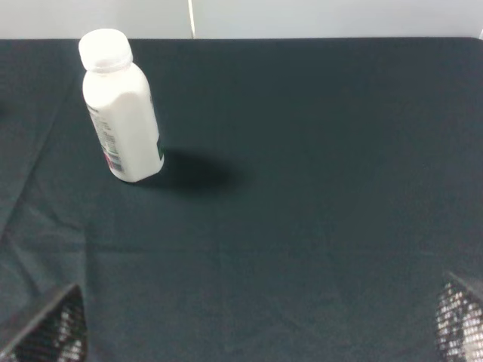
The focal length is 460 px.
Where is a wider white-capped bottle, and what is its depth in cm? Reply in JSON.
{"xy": [121, 108], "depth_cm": 41.0}
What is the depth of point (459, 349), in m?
0.113
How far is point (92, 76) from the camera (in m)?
0.396
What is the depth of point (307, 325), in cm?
38.0
